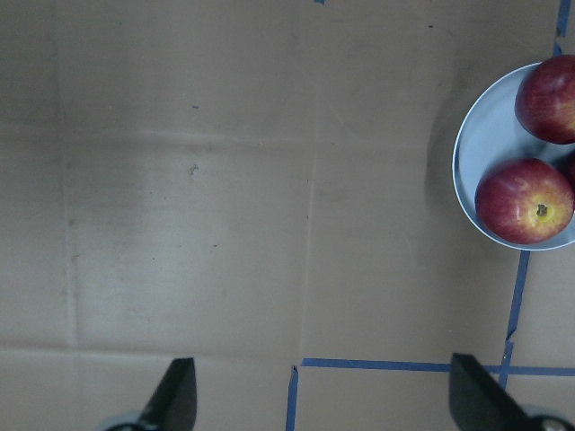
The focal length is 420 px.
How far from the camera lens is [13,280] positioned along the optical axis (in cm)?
43.4

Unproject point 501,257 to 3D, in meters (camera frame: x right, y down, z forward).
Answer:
(0.225, 0.043, 0.439)

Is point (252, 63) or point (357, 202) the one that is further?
point (357, 202)

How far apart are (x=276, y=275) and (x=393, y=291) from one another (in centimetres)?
12.6

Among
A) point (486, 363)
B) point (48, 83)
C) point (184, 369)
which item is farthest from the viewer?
point (486, 363)

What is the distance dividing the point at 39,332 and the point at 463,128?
48.8cm

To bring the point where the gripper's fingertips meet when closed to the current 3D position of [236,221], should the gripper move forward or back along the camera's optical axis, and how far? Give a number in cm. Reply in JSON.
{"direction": "forward", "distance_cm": 26.8}

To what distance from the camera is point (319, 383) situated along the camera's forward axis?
465mm

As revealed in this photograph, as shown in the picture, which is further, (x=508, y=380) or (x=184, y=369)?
(x=508, y=380)

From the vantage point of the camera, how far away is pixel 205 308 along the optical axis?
445 mm

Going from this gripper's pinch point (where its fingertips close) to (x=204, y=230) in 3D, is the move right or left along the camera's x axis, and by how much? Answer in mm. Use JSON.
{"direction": "left", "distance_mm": 99}

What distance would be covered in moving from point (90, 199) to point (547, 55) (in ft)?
1.549

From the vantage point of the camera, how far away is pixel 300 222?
0.429m

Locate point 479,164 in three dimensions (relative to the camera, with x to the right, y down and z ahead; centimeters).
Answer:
(19.1, -5.2, 41.7)

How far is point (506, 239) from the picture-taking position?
389mm

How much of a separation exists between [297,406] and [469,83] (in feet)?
1.272

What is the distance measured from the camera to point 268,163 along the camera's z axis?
1.369 ft

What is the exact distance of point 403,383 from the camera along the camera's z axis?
0.466 metres

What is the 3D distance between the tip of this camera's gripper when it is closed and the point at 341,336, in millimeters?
306

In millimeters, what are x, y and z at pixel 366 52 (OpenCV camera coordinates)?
(74, -157, 398)

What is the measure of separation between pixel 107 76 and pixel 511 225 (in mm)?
400

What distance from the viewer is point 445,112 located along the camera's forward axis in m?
0.410

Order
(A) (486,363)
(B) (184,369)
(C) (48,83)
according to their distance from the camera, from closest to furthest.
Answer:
(B) (184,369) → (C) (48,83) → (A) (486,363)

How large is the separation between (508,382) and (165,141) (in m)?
0.457

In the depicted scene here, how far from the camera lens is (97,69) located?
15.65 inches

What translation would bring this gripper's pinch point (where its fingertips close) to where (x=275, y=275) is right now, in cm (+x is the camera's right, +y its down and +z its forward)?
(-2.6, 0.4, 27.9)

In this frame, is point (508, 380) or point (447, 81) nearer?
point (447, 81)
